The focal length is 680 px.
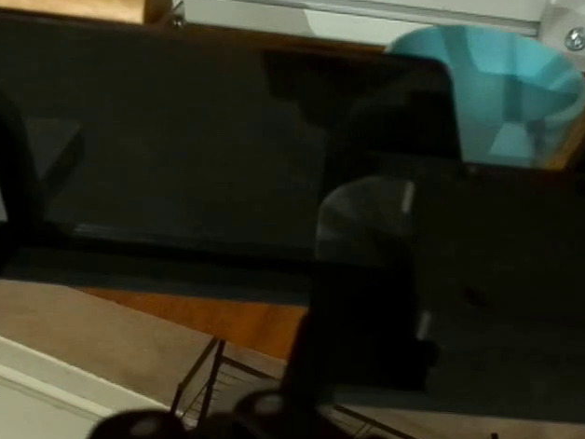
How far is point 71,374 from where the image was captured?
177.2 cm

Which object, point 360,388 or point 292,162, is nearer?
point 360,388

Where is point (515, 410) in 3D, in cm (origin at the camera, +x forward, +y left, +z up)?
(14.5, -5.0, -4.3)

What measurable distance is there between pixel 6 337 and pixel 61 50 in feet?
5.651

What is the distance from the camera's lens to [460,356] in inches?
5.33

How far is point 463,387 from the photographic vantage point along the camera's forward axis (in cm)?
14.2

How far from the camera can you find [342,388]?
143mm

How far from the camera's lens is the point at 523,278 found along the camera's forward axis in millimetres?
134

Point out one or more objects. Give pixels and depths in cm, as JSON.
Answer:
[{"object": "black block", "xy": [539, 265], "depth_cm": 13.7}]

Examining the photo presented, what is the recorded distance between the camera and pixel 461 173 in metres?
0.156

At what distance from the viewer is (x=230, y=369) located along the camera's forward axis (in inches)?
70.41

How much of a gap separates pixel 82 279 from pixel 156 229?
2.6 centimetres

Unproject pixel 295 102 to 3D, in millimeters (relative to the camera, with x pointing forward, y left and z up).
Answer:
(170, -1, 28)

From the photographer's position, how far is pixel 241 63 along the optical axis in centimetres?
16.7

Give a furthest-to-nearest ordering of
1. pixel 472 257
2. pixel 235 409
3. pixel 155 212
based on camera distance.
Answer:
pixel 155 212, pixel 472 257, pixel 235 409

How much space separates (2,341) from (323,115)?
5.699 ft

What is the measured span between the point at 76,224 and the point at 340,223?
0.075m
